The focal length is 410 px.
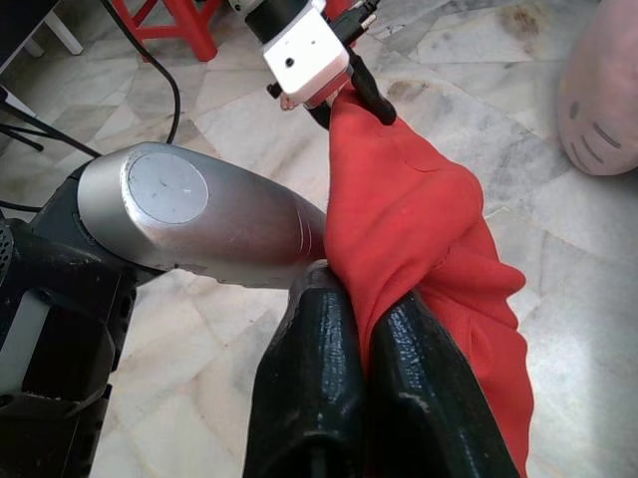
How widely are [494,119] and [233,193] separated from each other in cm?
95.3

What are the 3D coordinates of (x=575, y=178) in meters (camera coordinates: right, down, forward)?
(0.578, -0.125, 0.898)

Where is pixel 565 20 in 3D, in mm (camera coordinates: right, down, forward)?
(697, -603, 1128)

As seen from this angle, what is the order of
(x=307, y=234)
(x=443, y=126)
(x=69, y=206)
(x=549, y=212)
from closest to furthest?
1. (x=69, y=206)
2. (x=307, y=234)
3. (x=549, y=212)
4. (x=443, y=126)

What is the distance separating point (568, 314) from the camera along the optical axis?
771 millimetres

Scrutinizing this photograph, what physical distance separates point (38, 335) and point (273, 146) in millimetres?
1062

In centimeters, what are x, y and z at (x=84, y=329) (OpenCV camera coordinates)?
(-12.1, 4.9, 20.7)

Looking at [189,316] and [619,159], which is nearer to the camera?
[619,159]

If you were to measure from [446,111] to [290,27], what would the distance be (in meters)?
0.927

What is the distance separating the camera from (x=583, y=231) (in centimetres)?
84.0

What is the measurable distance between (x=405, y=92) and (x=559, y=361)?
80.3 centimetres

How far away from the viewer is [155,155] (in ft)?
0.829

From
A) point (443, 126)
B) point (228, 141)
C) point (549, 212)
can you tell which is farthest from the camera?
point (228, 141)

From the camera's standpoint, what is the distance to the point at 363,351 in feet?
0.204

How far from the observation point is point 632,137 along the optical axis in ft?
2.407

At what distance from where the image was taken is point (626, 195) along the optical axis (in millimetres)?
852

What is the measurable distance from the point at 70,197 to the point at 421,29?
1.305 metres

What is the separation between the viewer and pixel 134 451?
2.806ft

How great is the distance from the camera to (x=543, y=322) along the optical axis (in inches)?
30.52

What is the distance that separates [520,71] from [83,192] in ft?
3.834

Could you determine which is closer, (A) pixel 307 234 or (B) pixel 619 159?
(A) pixel 307 234

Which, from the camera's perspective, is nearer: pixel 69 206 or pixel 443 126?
pixel 69 206

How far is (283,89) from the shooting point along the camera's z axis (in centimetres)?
26.7
